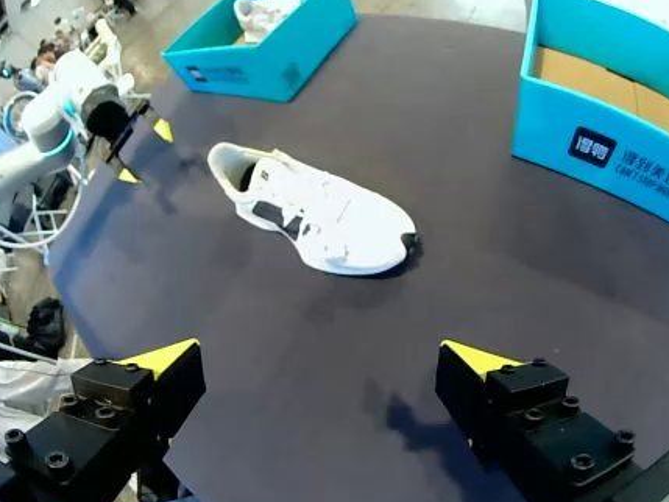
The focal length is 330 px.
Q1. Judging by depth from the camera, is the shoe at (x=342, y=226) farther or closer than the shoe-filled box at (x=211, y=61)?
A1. closer

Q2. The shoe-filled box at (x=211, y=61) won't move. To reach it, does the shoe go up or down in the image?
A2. up

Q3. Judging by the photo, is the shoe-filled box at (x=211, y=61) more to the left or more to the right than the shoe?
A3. left

